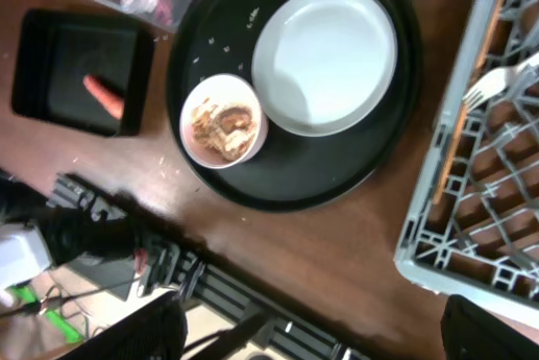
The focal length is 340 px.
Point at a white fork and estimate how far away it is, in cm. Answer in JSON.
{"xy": [497, 78], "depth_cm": 33.7}
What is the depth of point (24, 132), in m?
0.645
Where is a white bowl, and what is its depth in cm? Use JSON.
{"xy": [224, 90], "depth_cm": 44.9}
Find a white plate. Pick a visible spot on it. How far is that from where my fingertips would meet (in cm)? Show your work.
Where the fingertips would meet: pixel (307, 311), depth: about 9.5 cm
White plate: pixel (326, 46), depth: about 43.5 cm
Forward = object depth - fingertip depth = 43.5 - 9.5 = 34.0 cm
Right of the fingertips: about 2.4 cm
Down from the fingertips: about -21.6 cm
Total distance = sqrt(forward^2 + right^2 + down^2) = sqrt(34.0^2 + 2.4^2 + (-21.6)^2) = 40.4 cm
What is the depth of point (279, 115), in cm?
45.4
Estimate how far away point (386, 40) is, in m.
0.405
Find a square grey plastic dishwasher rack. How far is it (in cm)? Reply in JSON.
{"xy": [525, 243], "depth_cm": 35.6}
